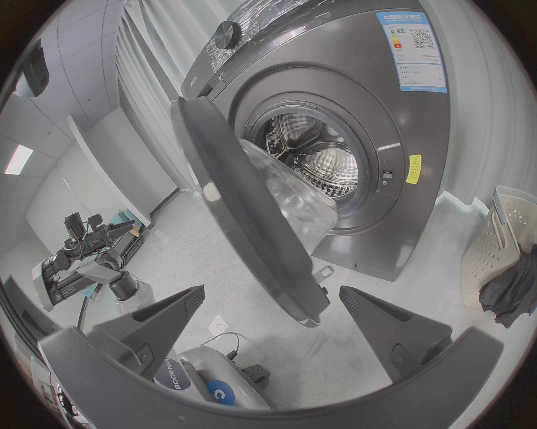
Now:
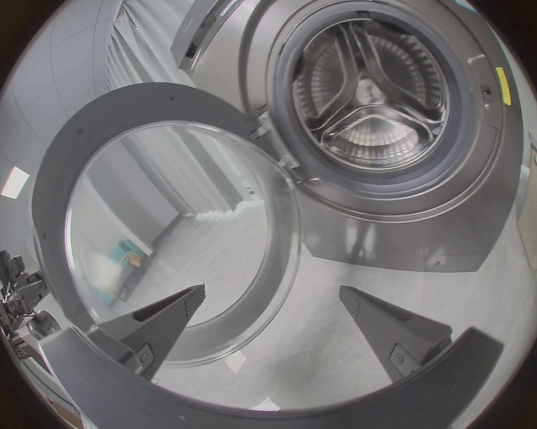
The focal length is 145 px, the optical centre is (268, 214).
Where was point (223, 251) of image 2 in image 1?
[215, 228]
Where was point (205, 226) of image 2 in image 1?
[202, 203]
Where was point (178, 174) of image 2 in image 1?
[180, 154]
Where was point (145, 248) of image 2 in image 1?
[143, 219]
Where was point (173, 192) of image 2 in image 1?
[173, 168]
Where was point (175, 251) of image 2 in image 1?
[172, 224]
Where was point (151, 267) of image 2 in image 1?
[149, 237]
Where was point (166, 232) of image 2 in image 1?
[163, 204]
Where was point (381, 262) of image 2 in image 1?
[319, 255]
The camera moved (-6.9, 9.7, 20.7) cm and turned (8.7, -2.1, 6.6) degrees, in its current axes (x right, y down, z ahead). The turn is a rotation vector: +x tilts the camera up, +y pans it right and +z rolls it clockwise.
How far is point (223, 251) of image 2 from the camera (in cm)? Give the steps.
Match in image 1: (215, 228)
Lens distortion: small
With the camera's turn undone = (215, 228) rotated by (-8.7, 2.1, -6.6) degrees = (223, 256)
Parallax in y = 256 - 251 = 5 px, too small to triangulate
Estimated depth ≈ 106.1 cm
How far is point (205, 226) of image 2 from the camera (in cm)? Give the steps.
Match in image 1: (202, 203)
Lens distortion: small
With the camera's turn undone = (202, 203) rotated by (-8.7, 2.1, -6.6) degrees = (209, 232)
Parallax in y = 232 - 226 = 6 px, too small to triangulate
Estimated depth ≈ 176.4 cm
